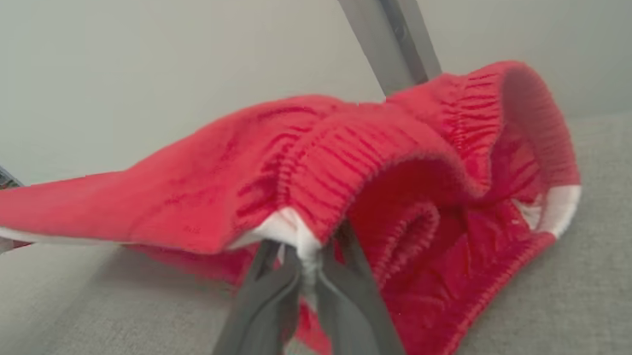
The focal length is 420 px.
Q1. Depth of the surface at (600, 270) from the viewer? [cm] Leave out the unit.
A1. 13.6

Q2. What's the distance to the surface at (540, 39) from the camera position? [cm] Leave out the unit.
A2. 41.8

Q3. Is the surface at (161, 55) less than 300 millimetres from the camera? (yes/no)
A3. no

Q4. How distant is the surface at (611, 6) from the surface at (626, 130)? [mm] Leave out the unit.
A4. 270

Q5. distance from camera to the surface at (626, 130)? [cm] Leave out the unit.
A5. 18.0

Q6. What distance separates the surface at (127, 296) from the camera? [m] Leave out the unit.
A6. 0.265

